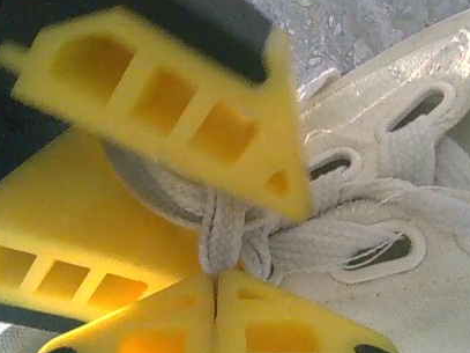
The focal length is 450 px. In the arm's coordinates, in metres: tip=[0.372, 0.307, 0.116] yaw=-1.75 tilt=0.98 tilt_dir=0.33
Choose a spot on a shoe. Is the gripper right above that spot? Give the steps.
Shoe: at (437, 241)
Going straight down, the gripper lands at: (368, 294)
Error right in the picture ≈ 0.038 m
Error up in the picture ≈ 0.011 m
Picture right, in the arm's axes = (cos(yaw), sin(yaw)) = (cos(-1.75), sin(-1.75)) = (-0.178, -0.984)
Picture up, in the arm's axes = (-sin(yaw), cos(yaw)) = (0.984, -0.178)
Move = error right * picture right + error up * picture up = 0.038 * (-0.178, -0.984) + 0.011 * (0.984, -0.178) = (0.004, -0.039) m
Target = tip + move = (0.372, 0.307) + (0.004, -0.039) = (0.376, 0.268) m
Distance to move = sqrt(0.004^2 + (-0.039)^2) = 0.039 m
Lined up (within 0.02 m)? 0.039 >= 0.02, so no
